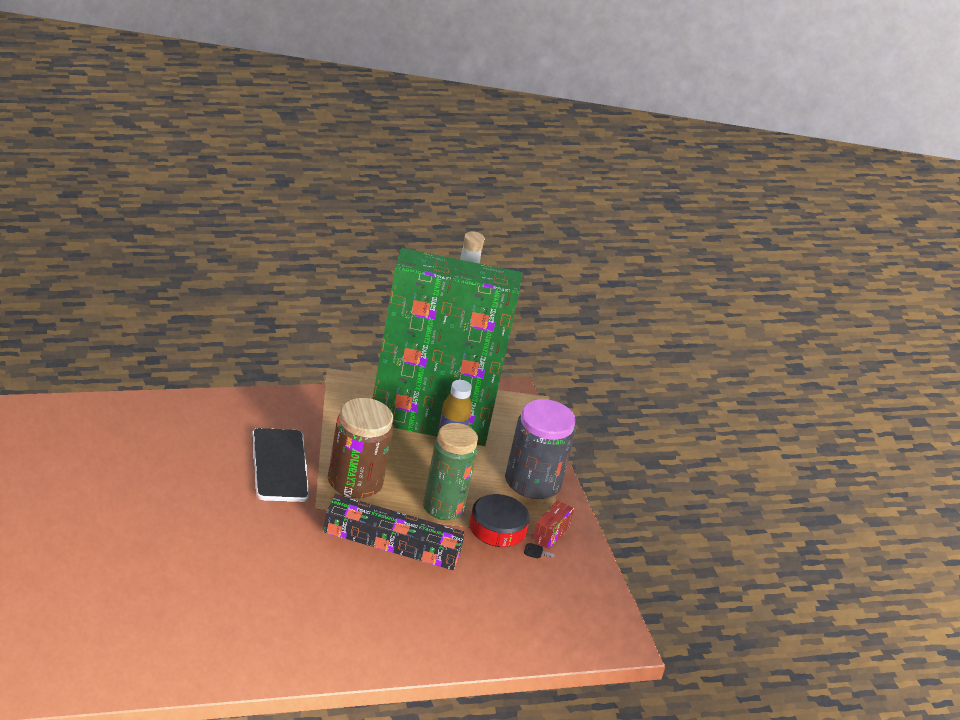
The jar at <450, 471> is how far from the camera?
2.85 m or so.
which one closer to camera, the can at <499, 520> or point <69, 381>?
I'd say the can at <499, 520>.
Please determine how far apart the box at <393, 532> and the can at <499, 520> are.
That's roughly 0.16 m.
